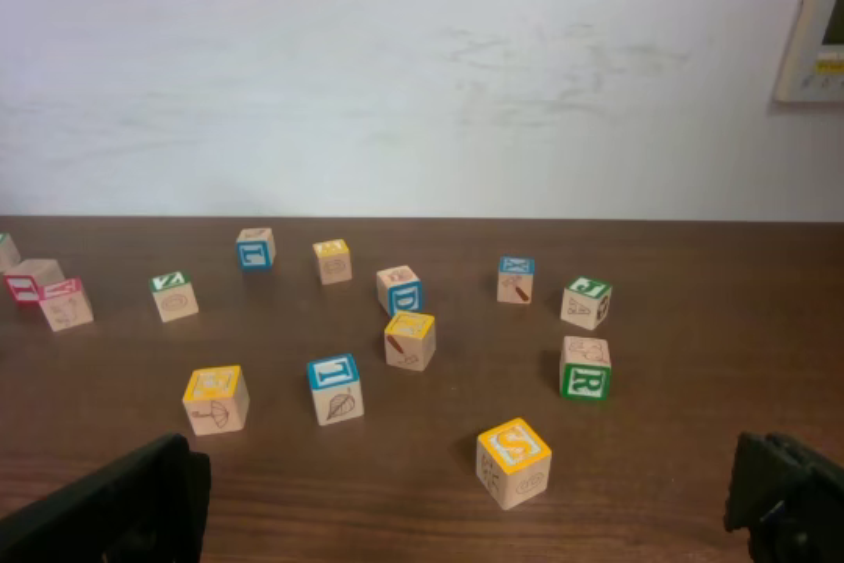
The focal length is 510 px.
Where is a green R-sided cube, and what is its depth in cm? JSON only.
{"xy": [583, 376], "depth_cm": 33.7}
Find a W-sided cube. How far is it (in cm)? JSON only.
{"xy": [588, 291], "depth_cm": 41.0}
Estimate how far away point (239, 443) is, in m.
0.315
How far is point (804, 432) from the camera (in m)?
0.318
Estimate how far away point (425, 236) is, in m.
0.577
